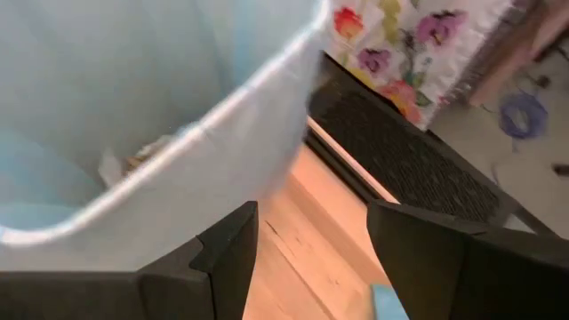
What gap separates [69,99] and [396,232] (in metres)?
0.286

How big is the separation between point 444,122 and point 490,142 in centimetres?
25.8

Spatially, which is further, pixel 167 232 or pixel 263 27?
pixel 263 27

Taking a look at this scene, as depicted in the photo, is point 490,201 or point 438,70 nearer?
point 490,201

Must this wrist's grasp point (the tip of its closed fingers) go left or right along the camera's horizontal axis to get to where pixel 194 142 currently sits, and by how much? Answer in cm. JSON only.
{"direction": "left", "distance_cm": 5.2}

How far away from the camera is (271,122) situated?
172 millimetres

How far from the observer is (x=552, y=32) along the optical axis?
1114mm

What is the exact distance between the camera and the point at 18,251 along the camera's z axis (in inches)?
4.20

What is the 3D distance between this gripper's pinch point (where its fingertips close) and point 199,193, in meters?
0.071

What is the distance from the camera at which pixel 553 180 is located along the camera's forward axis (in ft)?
4.771

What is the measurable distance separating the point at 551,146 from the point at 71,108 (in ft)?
6.874

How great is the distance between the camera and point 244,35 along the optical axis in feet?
0.842

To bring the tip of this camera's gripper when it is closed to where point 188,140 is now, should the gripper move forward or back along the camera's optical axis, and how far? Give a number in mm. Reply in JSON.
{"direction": "forward", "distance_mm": 21}

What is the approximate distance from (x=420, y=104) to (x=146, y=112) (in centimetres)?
113.5

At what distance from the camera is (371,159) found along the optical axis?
2.485 feet

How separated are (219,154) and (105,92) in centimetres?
19.6

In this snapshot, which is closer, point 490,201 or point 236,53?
point 236,53

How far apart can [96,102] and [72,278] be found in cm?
28.9

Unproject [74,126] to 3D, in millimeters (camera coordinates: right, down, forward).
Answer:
(-195, -33, 262)

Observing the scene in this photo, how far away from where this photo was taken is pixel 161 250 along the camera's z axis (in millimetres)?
155

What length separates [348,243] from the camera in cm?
40.0

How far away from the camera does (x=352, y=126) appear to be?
801mm

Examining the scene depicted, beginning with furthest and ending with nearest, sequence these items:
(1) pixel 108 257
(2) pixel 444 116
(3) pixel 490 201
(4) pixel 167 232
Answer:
(2) pixel 444 116, (3) pixel 490 201, (4) pixel 167 232, (1) pixel 108 257

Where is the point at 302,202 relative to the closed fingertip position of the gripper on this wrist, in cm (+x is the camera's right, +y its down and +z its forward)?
(1.5, 4.1, 31.5)

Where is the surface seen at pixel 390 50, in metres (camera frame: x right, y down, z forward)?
(0.435, -0.463, 1.178)

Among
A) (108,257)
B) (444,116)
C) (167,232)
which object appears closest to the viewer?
(108,257)

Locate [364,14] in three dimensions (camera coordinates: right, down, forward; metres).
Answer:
(0.330, -0.618, 1.193)
